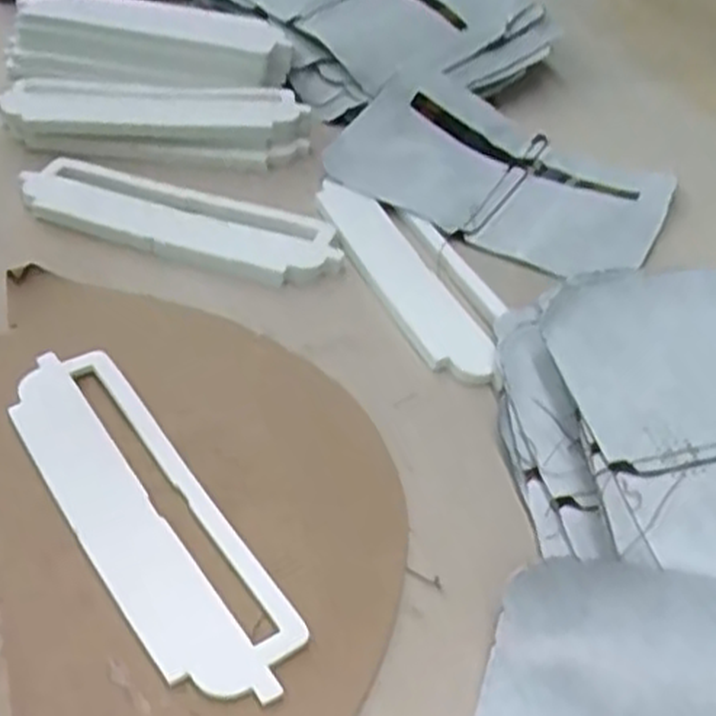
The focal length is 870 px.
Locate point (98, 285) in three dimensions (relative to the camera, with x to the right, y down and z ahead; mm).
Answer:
(-139, -39, 458)

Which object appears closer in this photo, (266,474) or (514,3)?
(266,474)

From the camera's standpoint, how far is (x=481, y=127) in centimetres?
56.4

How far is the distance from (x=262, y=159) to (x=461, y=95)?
0.467 feet

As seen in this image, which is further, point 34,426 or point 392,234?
point 392,234

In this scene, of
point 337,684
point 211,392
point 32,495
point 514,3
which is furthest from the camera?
point 514,3

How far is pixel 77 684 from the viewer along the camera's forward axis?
0.970 feet

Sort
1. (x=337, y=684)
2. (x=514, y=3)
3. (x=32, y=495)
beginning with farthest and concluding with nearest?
(x=514, y=3) → (x=32, y=495) → (x=337, y=684)

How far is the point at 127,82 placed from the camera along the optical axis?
0.483m

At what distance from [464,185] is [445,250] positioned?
6.8 cm

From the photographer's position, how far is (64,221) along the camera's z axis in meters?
0.469

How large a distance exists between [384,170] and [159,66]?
0.141 m

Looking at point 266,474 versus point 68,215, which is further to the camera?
point 68,215

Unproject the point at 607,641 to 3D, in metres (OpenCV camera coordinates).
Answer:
(0.085, 0.096, 0.295)

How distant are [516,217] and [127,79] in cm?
23.3

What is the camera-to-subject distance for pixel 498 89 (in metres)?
0.587

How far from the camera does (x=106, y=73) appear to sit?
50.0 cm

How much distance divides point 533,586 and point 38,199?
34.7cm

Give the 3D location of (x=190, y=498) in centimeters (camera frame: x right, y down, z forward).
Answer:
(-7.0, 5.9, 36.2)

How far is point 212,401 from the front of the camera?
0.405m

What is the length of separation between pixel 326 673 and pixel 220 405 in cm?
14.3

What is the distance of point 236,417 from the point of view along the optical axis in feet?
1.316

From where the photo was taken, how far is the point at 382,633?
0.320 m
